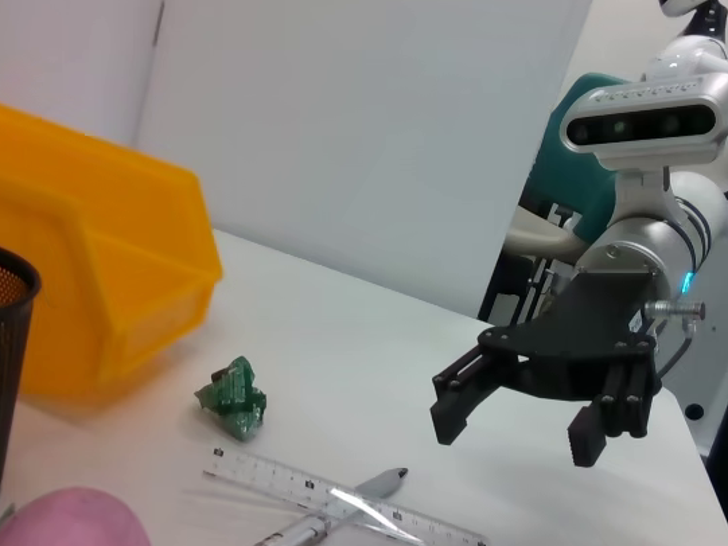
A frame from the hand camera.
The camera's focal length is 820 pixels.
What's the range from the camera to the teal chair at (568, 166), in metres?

roughly 1.77 metres

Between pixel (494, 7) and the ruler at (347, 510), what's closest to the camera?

the ruler at (347, 510)

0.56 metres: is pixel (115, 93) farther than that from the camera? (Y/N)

Y

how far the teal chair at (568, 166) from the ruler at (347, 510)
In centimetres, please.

roughly 146 centimetres

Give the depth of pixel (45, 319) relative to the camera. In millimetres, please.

roughly 434 millimetres

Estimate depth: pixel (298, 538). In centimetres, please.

roughly 39 centimetres

